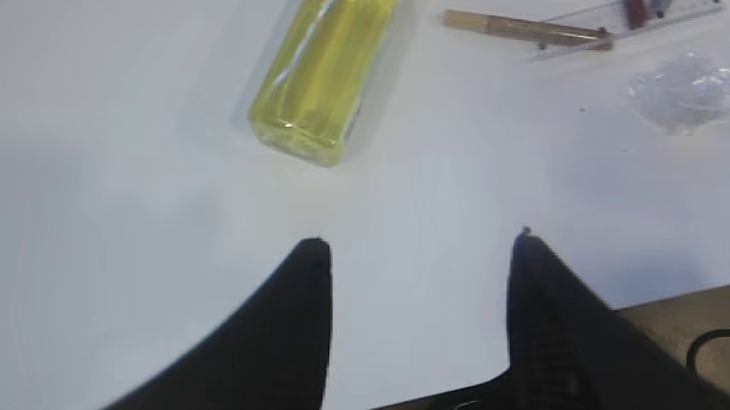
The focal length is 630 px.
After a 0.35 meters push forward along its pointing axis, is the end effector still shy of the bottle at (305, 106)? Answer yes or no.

No

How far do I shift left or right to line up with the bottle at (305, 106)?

Left: 0.068 meters

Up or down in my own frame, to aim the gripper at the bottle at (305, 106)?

Down

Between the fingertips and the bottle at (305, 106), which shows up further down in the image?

The fingertips

